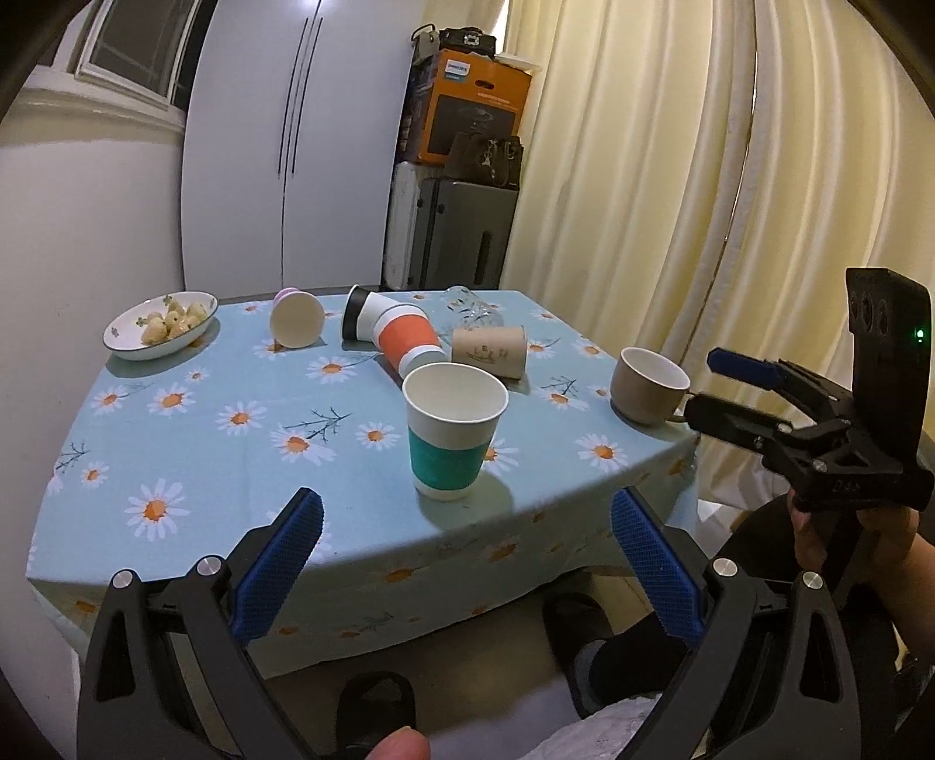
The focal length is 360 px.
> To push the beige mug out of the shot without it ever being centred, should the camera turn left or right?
Left.
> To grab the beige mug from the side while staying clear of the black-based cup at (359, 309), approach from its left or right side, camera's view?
Right.
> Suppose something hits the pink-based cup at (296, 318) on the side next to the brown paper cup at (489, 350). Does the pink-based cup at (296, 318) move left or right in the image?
Left.
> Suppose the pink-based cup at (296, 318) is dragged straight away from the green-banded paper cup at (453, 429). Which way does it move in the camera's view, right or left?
Left.
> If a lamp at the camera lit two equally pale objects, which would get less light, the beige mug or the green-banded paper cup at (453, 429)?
The beige mug.
